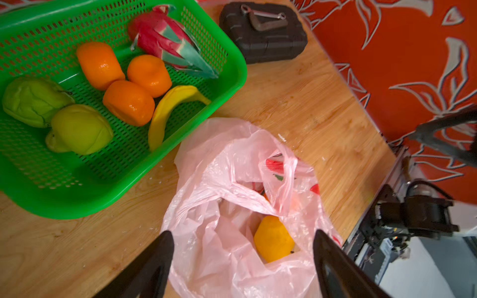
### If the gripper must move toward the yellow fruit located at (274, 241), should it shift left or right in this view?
Right.

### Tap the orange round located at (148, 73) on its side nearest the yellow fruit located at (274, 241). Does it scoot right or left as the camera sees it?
Left.

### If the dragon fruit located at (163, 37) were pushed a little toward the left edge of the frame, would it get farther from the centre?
Yes.

